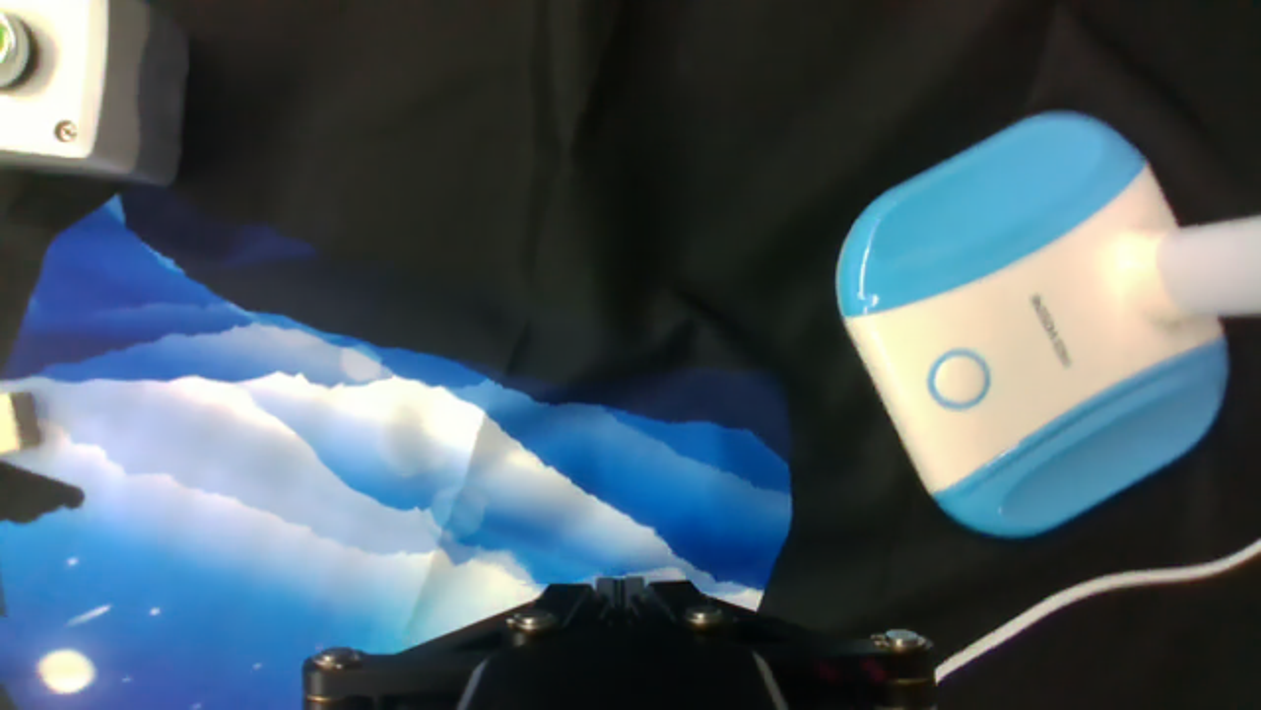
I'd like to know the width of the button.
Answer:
2.7 centimeters.
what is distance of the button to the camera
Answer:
39.6 centimeters.
